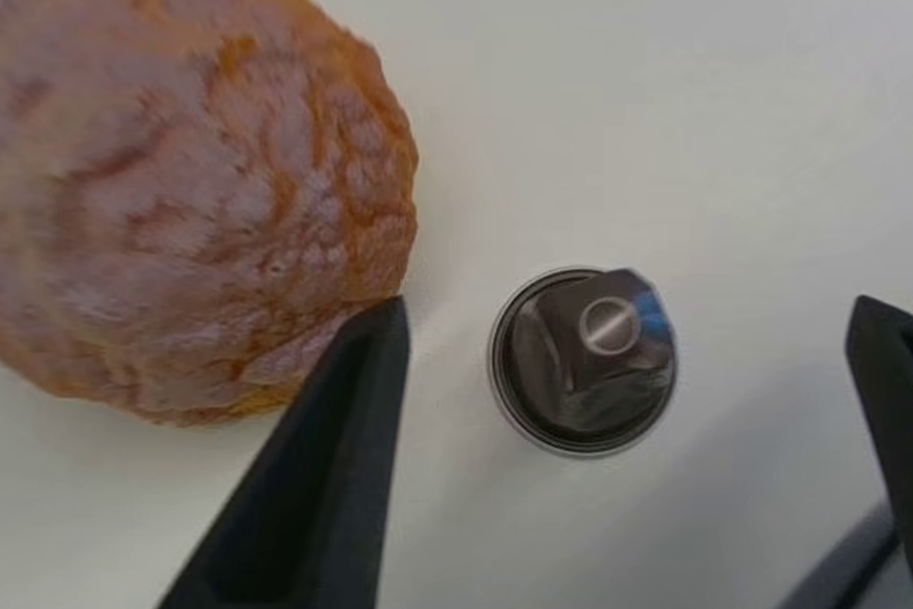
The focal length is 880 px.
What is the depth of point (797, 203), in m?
0.180
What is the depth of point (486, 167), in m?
0.174
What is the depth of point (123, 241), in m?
0.111
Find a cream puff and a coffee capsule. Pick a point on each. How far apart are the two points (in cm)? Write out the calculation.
Cream puff: pixel (156, 186), depth ≈ 11.0 cm
Coffee capsule: pixel (584, 359), depth ≈ 14.7 cm
Difference in the image plane ≈ 5.9 cm
Depth difference = 14.7 - 11.0 = 3.7 cm
Total distance = sqrt(difference in the image plane^2 + depth difference^2) = sqrt(5.9^2 + 3.7^2) = 7.0 cm
